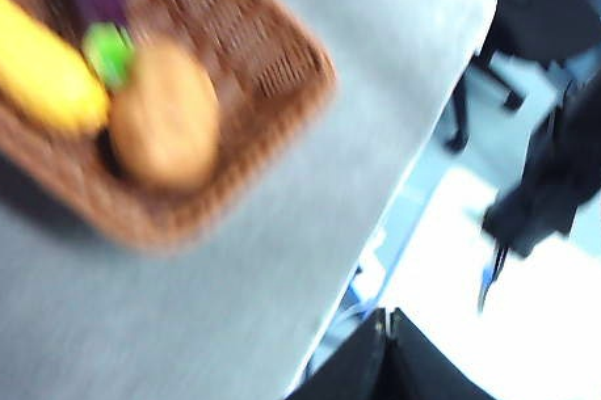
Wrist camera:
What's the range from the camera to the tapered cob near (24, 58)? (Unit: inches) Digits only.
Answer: 13.1
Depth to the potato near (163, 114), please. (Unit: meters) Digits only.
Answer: 0.369
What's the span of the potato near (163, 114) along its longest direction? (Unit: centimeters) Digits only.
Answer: 9.7
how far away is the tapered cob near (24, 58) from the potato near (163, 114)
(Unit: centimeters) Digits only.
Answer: 7.8
